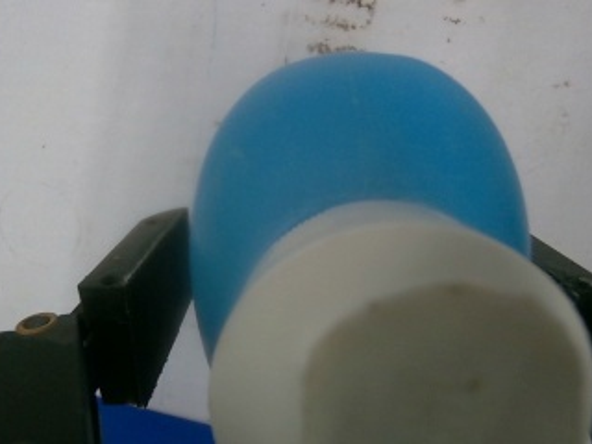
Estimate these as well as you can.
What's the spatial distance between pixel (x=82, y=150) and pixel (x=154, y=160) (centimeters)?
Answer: approximately 4.1 centimeters
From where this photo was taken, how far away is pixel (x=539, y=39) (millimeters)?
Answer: approximately 199 millimeters
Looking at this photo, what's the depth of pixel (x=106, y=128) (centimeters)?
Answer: approximately 21.4 centimeters
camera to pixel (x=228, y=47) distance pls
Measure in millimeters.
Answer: approximately 203 millimeters
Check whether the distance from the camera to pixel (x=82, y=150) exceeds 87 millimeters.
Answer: yes
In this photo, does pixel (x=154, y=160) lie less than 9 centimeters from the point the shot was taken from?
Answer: no
